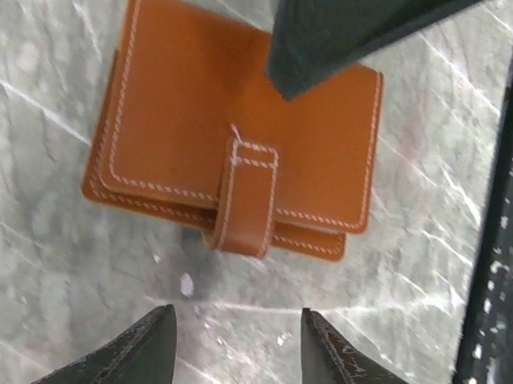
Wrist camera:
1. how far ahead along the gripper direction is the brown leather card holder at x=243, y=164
About 6.0 centimeters.
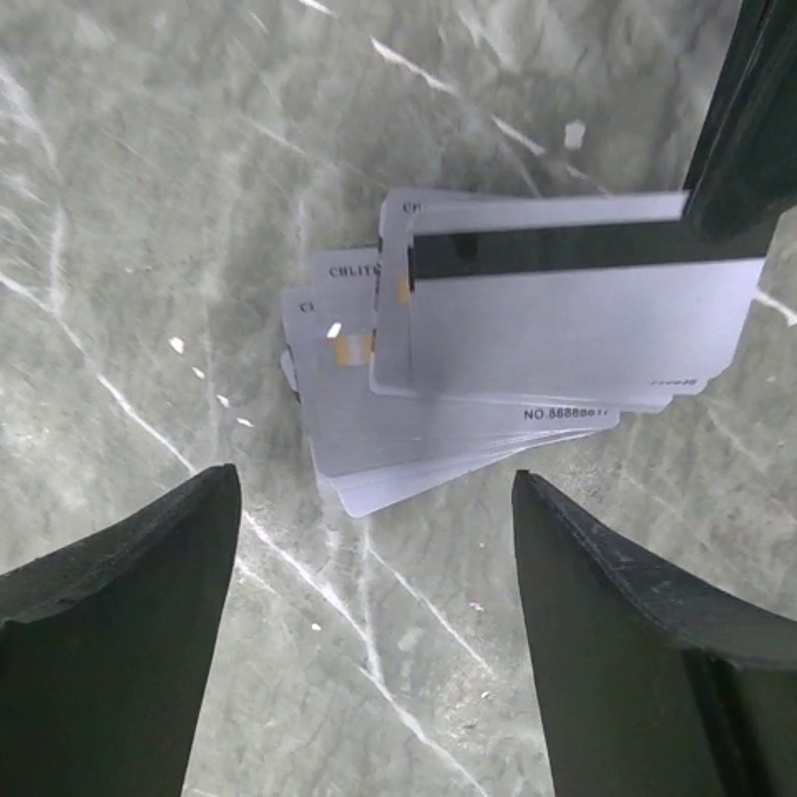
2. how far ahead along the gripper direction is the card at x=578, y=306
About 5.5 centimeters.
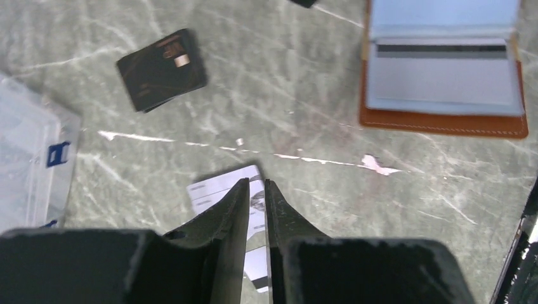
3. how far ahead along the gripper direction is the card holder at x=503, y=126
About 4.3 centimeters.
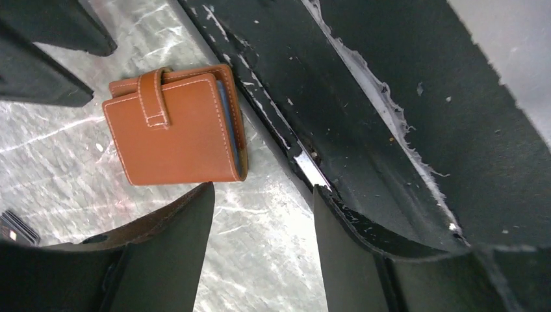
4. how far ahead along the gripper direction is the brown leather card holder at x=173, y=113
About 6.2 centimeters.
